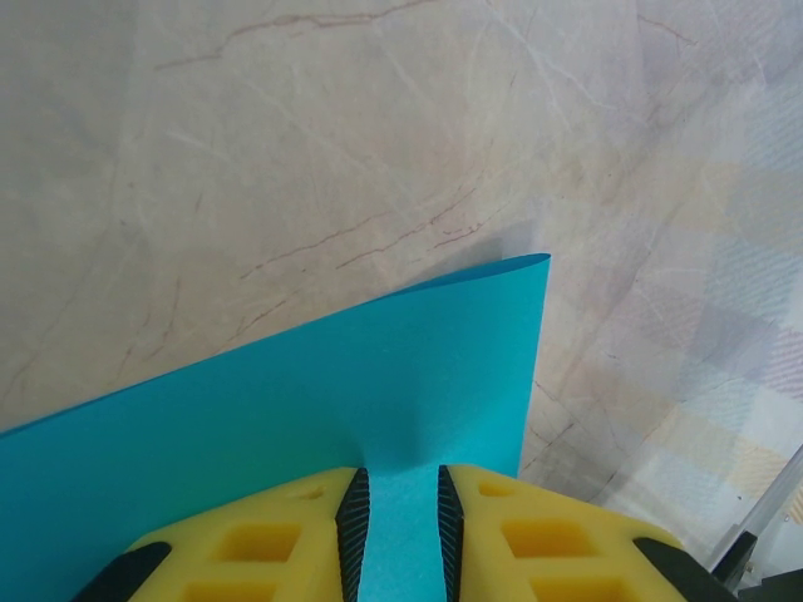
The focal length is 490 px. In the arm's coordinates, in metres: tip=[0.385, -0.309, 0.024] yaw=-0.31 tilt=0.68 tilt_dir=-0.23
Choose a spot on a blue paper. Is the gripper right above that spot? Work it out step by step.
Blue paper: pixel (405, 383)
Where the gripper would land: (392, 483)
Gap right in the picture ≈ 0.002 m
Gap up in the picture ≈ 0.022 m
Picture right, in the arm's axes = (cos(yaw), sin(yaw)) = (cos(-0.31), sin(-0.31)) = (0.952, -0.305)
Picture up, in the arm's axes = (-sin(yaw), cos(yaw)) = (0.305, 0.952)
Move = gap right × picture right + gap up × picture up = 0.002 × (0.952, -0.305) + 0.022 × (0.305, 0.952) = (0.009, 0.020) m
Goal = tip + move = (0.385, -0.309) + (0.009, 0.020) = (0.394, -0.289) m
Length of the move = √(0.009² + 0.020²) = 0.022 m
Lined up (within 0.02 m)? 0.022 ≥ 0.02, so no
